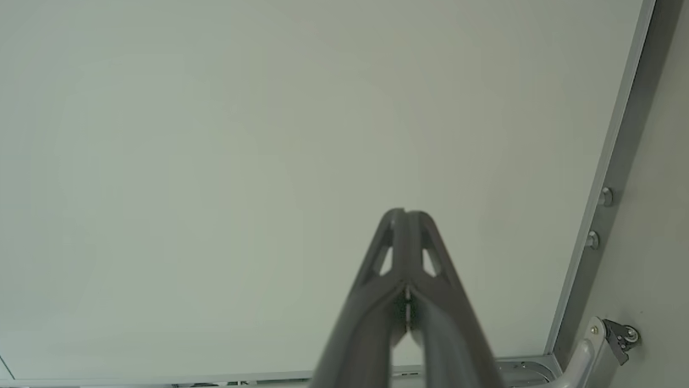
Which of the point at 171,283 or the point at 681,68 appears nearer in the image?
the point at 681,68

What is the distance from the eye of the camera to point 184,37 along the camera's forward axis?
0.591m

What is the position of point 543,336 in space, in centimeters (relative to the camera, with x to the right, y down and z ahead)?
(43.3, 31.1, 85.9)

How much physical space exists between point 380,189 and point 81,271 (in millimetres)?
556

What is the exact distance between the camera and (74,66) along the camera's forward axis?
2.006 ft

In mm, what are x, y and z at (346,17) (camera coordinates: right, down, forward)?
(4, -242, 568)

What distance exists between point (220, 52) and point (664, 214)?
28.43 inches

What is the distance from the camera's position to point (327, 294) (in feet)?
2.651

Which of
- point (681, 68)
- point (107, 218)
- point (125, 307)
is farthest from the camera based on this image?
point (125, 307)

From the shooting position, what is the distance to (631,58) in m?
0.570

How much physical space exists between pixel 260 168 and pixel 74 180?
0.293 metres

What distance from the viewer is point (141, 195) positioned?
0.709 meters

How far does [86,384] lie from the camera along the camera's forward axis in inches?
37.02

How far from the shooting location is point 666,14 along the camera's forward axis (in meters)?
0.582

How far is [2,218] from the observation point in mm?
734

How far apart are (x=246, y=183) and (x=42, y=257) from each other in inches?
15.65

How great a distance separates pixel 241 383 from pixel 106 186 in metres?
0.506

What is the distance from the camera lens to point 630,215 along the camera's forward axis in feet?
2.270

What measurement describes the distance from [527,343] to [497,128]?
1.695ft

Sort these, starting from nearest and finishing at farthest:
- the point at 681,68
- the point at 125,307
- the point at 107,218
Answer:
the point at 681,68
the point at 107,218
the point at 125,307

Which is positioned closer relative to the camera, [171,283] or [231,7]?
[231,7]

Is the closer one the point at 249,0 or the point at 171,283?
the point at 249,0

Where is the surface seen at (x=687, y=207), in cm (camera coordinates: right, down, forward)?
(50.9, 2.2, 55.5)
